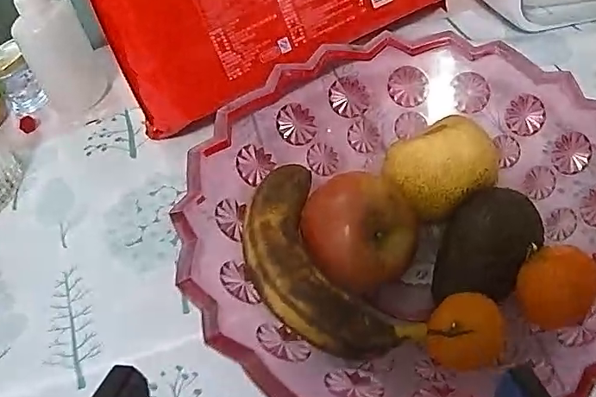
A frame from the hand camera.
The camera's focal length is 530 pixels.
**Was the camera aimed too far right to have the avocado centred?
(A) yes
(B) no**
(B) no

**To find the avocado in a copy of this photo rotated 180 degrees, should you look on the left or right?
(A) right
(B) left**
(B) left

